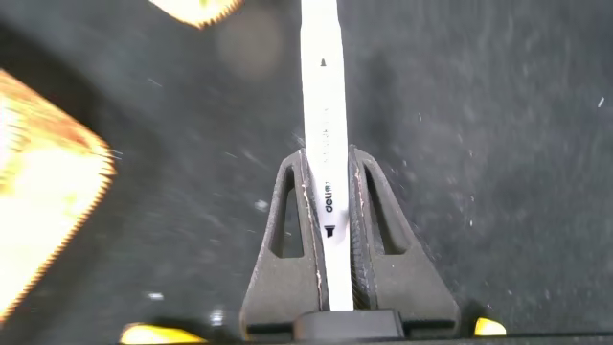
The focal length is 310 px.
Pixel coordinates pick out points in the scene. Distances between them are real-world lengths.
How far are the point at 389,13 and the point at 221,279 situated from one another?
194mm

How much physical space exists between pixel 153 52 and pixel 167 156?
72 millimetres

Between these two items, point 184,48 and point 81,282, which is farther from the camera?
point 184,48

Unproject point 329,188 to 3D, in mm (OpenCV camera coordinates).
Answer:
(10, 6, 106)

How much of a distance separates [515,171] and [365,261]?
15.2cm

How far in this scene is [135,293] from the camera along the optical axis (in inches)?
6.76

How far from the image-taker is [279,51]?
19.8 cm

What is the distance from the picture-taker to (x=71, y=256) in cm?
17.7

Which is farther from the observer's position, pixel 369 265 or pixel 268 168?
pixel 268 168

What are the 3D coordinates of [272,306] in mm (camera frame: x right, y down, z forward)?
(-6, 29, 66)

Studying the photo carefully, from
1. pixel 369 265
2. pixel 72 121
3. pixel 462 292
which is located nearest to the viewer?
pixel 369 265

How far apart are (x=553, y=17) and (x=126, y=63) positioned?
275mm

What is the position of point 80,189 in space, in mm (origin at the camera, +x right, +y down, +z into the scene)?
(-121, 10, 169)

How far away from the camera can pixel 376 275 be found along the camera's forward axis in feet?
0.230

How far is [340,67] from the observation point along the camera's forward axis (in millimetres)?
110

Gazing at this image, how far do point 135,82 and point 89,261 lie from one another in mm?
112

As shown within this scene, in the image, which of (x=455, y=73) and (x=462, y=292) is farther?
(x=455, y=73)

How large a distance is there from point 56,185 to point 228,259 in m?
0.095

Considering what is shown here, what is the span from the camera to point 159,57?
201 mm

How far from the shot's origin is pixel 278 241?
0.086 meters

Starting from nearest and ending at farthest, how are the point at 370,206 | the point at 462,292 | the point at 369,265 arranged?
1. the point at 369,265
2. the point at 370,206
3. the point at 462,292

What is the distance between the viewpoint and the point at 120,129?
0.629ft

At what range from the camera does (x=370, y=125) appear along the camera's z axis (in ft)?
0.611
